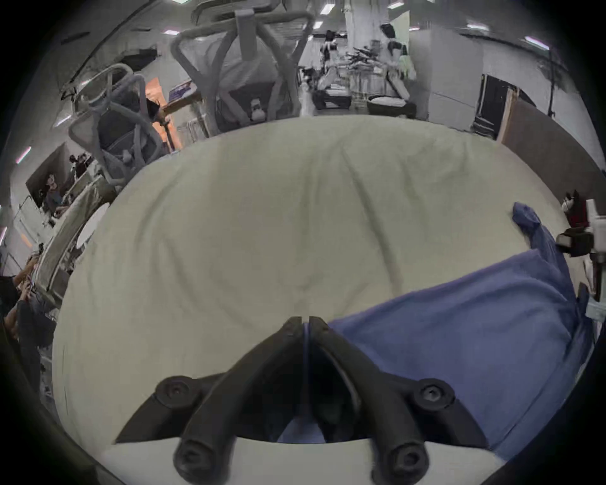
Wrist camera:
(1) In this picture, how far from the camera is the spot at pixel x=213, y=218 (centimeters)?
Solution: 25.4 cm
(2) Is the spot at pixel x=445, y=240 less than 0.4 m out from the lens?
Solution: yes
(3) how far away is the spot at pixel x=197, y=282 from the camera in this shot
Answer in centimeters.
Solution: 18.7 cm
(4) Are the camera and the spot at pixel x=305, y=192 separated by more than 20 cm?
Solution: yes
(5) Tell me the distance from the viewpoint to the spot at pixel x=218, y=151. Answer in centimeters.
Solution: 44.9 cm
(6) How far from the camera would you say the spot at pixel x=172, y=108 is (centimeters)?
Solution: 88.4 cm
